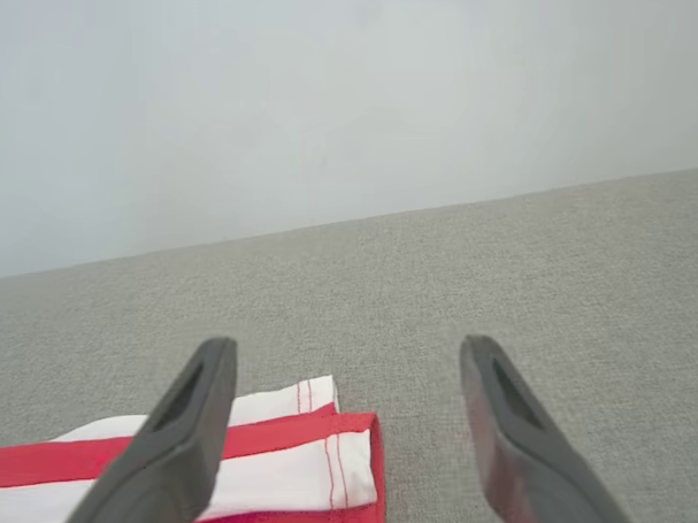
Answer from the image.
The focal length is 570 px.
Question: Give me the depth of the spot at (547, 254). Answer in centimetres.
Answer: The spot at (547, 254) sits about 34.5cm away.

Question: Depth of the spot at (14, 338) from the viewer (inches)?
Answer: Roughly 14.6in from the viewpoint.

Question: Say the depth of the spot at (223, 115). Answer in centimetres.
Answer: 58.1cm from the camera.

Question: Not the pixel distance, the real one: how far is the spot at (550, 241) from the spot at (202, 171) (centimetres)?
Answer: Roughly 38.6cm.

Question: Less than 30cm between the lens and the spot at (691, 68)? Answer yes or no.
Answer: No

